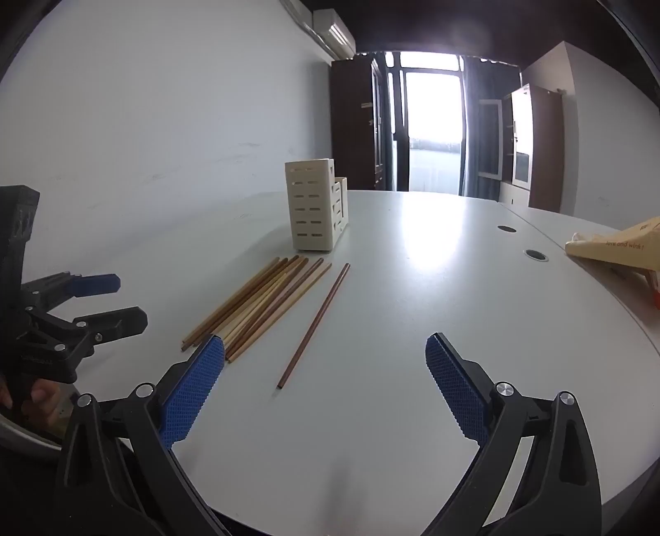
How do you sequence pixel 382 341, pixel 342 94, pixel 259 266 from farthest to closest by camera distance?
1. pixel 342 94
2. pixel 259 266
3. pixel 382 341

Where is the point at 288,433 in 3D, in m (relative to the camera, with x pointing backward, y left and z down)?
(-0.165, 0.033, 0.127)

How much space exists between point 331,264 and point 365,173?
76.96 inches

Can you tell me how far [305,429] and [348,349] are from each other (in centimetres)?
10.2

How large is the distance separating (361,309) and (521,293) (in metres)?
0.261

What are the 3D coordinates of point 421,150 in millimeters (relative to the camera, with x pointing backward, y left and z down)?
(-2758, -1113, -1477)

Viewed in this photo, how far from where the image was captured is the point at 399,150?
110.36 inches

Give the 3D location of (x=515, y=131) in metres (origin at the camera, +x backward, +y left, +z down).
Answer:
(-1.650, -1.742, -1.307)

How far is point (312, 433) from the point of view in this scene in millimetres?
167

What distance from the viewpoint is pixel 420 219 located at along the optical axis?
67.5cm

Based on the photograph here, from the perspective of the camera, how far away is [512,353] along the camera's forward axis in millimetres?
215

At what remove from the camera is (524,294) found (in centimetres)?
31.4

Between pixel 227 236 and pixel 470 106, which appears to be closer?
pixel 227 236

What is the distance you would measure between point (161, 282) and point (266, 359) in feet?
1.009

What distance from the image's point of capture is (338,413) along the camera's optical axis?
0.600 feet

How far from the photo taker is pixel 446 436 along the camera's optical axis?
0.490 ft

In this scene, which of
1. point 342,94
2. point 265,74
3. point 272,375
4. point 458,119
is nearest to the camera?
point 272,375

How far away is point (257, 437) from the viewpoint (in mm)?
160

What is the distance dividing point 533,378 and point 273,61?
5.532 feet

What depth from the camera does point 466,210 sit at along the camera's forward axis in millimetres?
791

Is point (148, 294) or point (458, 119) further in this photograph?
point (458, 119)

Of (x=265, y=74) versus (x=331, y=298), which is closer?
(x=331, y=298)

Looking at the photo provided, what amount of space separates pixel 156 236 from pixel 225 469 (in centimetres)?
77.9
